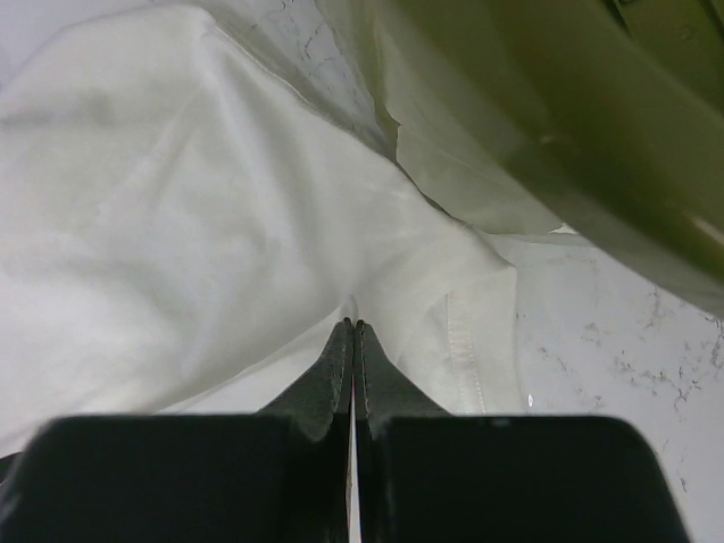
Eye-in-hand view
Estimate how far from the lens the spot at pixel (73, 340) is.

It's roughly 20.8 centimetres from the lens.

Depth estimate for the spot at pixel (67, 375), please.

Roughly 20.9 centimetres.

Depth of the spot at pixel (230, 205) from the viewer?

The depth is 20.0 centimetres.

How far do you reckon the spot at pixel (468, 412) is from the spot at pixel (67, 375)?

My estimate is 18.9 centimetres.

